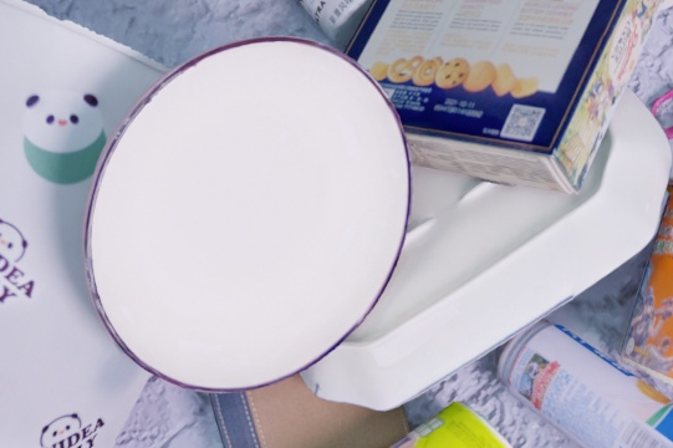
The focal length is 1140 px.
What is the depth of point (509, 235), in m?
0.667
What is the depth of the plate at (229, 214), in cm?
60.3
